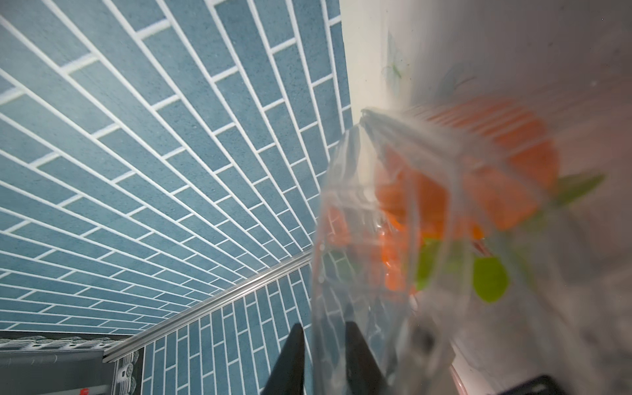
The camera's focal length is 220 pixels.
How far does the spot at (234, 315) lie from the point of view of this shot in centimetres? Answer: roughly 71 cm
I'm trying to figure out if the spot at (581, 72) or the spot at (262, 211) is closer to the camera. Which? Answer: the spot at (581, 72)
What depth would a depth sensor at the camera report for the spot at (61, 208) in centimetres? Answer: roughly 33 cm
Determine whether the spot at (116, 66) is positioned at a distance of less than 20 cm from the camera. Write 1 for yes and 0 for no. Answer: 0
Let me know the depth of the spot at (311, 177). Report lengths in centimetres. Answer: roughly 48 cm
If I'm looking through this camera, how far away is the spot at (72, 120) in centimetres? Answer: roughly 26 cm
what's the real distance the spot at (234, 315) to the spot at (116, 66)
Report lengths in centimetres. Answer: roughly 67 cm
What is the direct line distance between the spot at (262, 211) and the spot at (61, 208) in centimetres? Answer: roughly 31 cm
